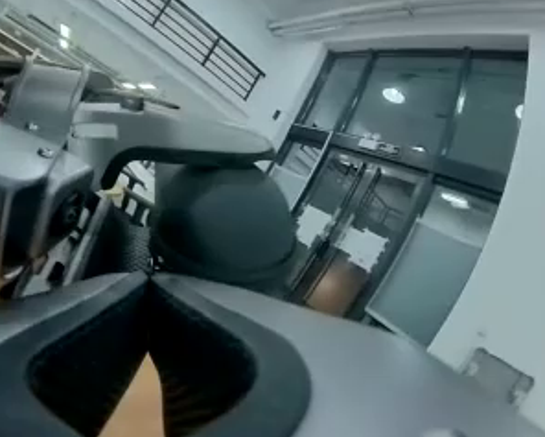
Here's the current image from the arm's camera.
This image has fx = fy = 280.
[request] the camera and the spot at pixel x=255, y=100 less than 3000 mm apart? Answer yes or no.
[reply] No.
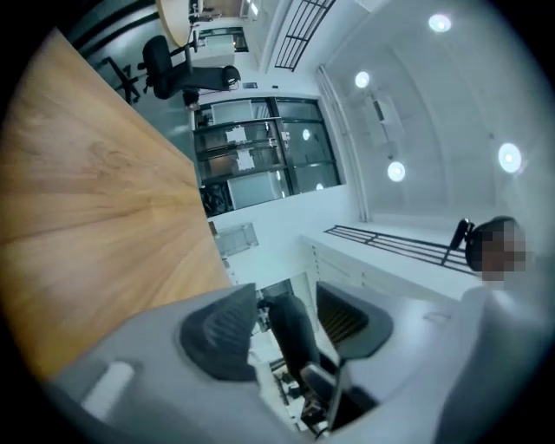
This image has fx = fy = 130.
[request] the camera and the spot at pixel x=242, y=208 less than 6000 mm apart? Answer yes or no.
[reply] Yes.
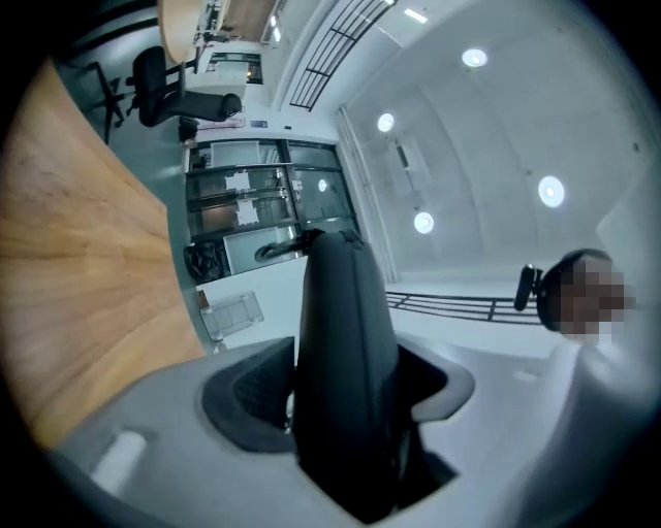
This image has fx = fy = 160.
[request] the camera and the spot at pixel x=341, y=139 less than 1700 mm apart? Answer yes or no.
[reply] No.
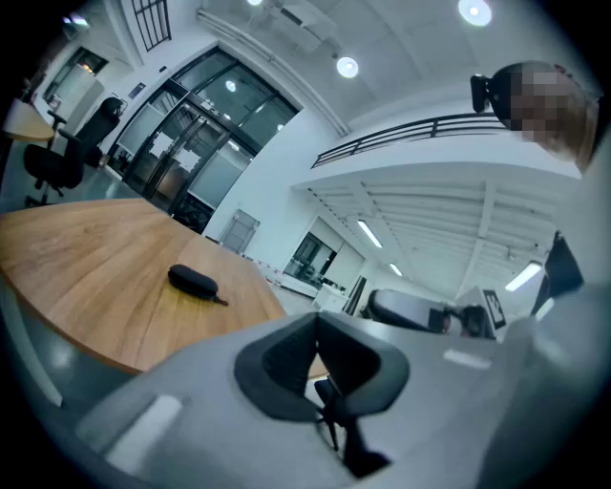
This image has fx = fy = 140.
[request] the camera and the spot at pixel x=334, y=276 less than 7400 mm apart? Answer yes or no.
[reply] Yes.
